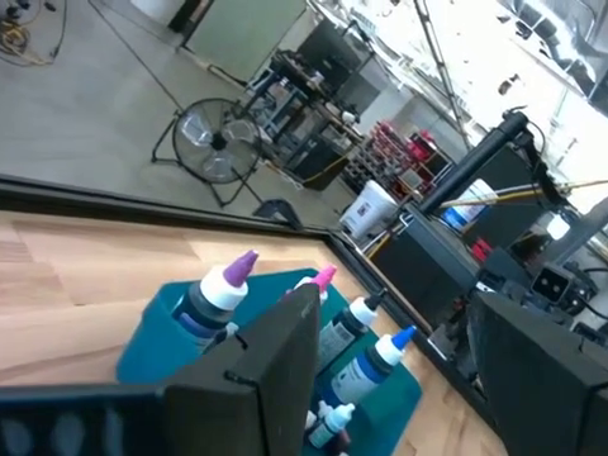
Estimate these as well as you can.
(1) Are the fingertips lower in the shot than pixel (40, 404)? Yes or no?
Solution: No.
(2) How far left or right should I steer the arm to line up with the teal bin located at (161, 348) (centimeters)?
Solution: Close to 13.8 centimeters left.
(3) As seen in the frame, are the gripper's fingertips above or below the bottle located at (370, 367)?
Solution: In the frame, the gripper's fingertips are above the bottle located at (370, 367).
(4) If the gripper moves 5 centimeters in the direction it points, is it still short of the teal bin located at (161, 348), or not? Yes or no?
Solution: yes
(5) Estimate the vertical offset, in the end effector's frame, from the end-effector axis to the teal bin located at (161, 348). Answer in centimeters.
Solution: Move the gripper 10.4 centimeters down.
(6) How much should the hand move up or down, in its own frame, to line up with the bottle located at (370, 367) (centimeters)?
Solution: You'd move 20.3 centimeters down.
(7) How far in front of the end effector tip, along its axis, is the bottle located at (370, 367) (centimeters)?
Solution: Still 23.1 centimeters.
